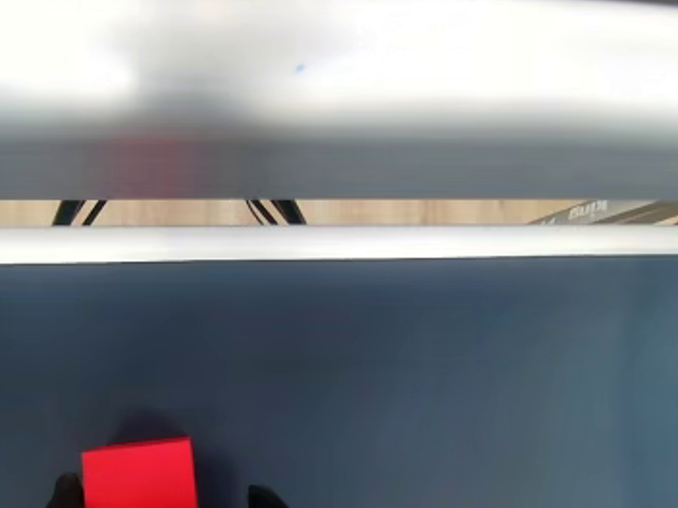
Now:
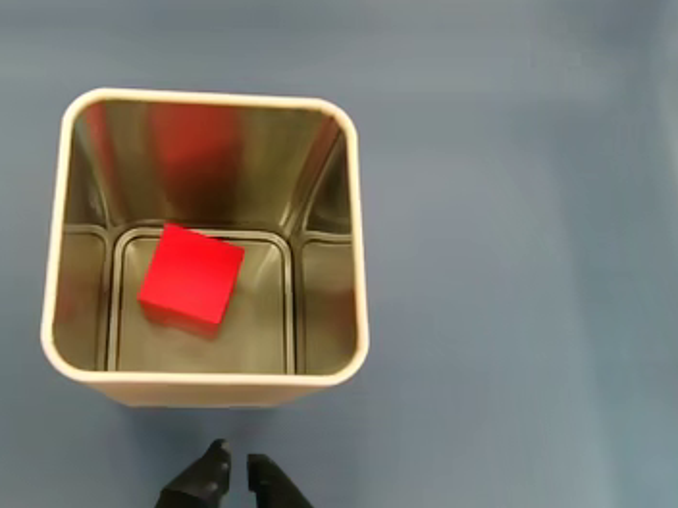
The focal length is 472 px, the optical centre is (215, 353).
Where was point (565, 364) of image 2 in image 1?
out of view
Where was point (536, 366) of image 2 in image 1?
out of view
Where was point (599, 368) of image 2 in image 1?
out of view
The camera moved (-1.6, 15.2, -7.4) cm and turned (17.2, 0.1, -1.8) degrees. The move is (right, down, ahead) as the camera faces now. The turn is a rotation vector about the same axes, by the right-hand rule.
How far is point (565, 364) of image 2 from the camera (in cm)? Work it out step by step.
Same point in image 1: out of view, so can't triangulate
Estimated depth ≈ 19.5 cm
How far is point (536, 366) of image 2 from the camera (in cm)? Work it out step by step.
Same point in image 1: out of view, so can't triangulate
Estimated depth ≈ 19.4 cm
